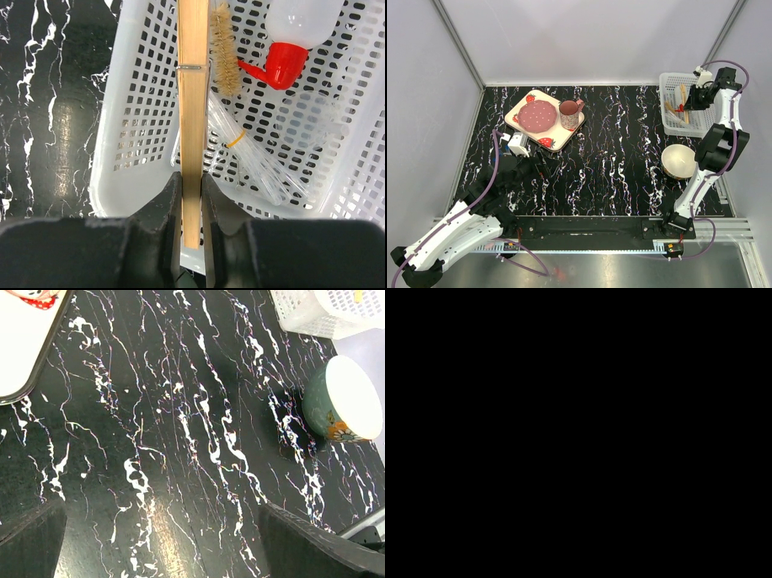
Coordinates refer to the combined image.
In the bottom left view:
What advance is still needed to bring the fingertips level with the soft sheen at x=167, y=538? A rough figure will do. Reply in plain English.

104 millimeters ahead.

